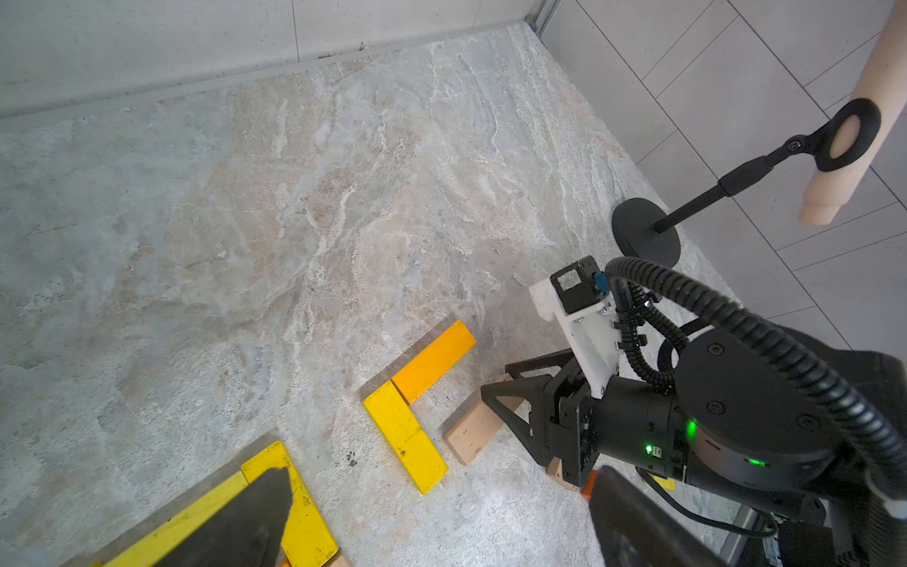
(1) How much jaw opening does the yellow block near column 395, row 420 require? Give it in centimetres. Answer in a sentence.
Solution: The yellow block near column 395, row 420 is approximately 2.8 cm in width.
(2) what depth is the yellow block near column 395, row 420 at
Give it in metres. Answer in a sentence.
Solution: From where the picture was taken, the yellow block near column 395, row 420 is about 0.272 m away.
